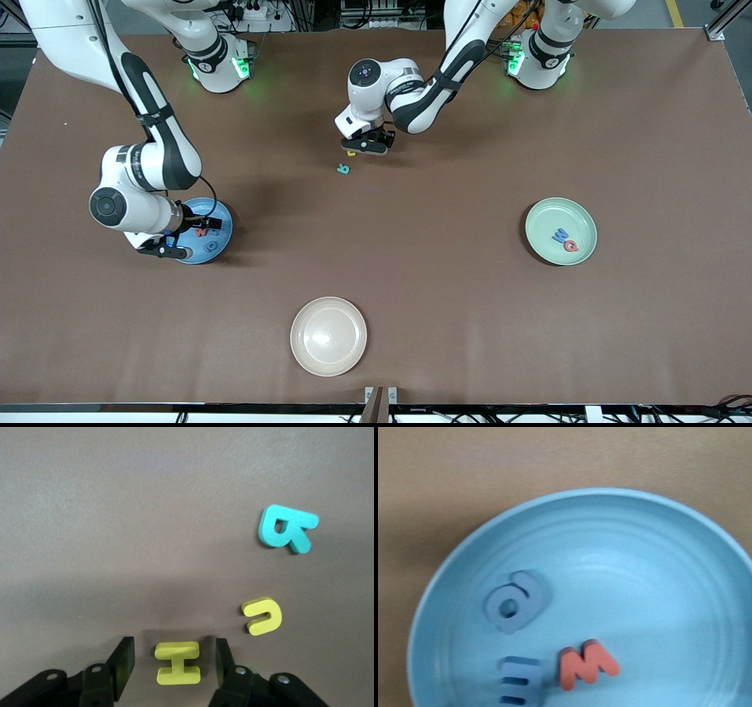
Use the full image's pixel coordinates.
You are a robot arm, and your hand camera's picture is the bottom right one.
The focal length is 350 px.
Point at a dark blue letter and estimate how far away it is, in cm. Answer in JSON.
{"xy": [519, 685], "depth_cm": 20.6}
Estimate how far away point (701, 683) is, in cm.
20.6
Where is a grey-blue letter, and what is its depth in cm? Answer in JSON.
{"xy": [511, 603], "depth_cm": 19.3}
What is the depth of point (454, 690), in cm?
20.3
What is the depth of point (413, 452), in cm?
17.1
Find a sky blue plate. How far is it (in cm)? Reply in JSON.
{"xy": [700, 582], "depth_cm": 18.5}
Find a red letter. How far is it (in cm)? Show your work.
Position in the image: (585, 664)
Edge pixels: (558, 672), (610, 655)
Span in pixels = sqrt((610 - 558)^2 + (672 - 655)^2) = 55 px
Real span: about 3.1 cm
Depth = focal length * real span / span in pixels = 350 * 3.1 / 55 = 19.7 cm
